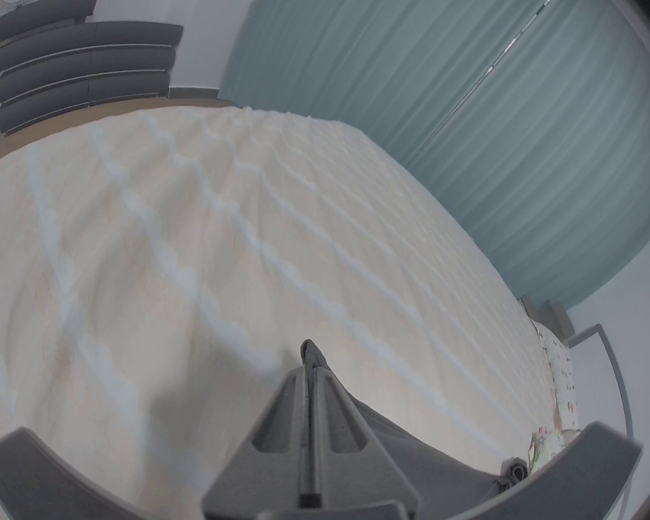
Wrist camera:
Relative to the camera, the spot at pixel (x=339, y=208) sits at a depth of 30 cm.
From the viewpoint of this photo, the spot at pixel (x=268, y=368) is 12 cm away.
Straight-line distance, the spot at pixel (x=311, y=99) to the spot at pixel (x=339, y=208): 136 cm.
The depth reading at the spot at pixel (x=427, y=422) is 16 cm.
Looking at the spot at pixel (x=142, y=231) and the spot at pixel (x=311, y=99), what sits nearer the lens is the spot at pixel (x=142, y=231).
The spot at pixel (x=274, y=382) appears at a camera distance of 11 cm.
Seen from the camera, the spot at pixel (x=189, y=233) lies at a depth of 14 cm.
